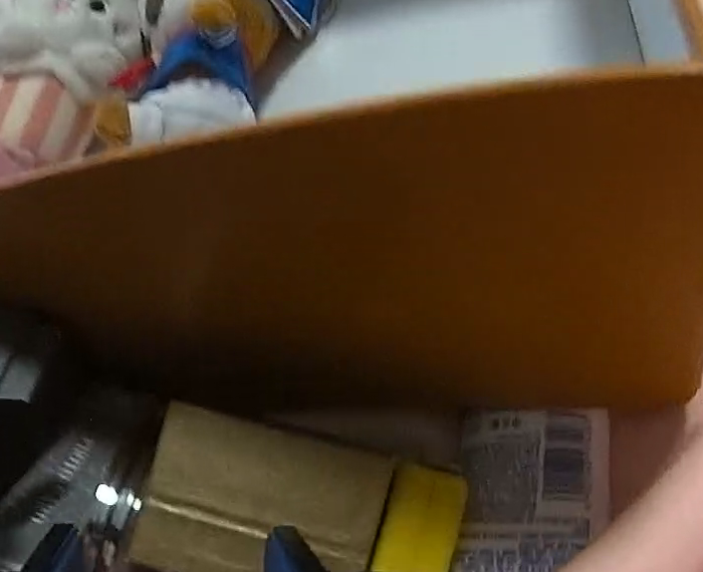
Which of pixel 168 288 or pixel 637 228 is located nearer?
pixel 637 228

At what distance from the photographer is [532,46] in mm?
280

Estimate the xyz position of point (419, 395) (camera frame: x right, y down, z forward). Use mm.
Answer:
(20, 31, 217)

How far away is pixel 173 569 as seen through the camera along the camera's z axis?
0.17 m

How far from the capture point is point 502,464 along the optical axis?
20.6 centimetres

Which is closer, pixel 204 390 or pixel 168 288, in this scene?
pixel 168 288

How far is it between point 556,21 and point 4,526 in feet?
0.87

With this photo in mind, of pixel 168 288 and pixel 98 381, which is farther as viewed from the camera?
pixel 98 381

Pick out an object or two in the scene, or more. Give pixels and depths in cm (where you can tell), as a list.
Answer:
- printed packet (537, 483): 20.0 cm
- glass jar (89, 483)
- brown carton (268, 493): 18.1 cm

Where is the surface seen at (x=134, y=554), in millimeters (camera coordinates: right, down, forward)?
(-53, 68, 175)

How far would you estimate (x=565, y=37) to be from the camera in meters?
0.28

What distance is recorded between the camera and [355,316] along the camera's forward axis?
18.0 cm

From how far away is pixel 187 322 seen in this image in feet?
0.64

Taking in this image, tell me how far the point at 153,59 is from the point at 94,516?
0.19 meters

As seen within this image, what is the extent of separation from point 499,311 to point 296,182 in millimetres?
59

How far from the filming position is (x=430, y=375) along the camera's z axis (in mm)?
203

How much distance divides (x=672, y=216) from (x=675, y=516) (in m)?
0.08

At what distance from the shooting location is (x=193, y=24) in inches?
10.58
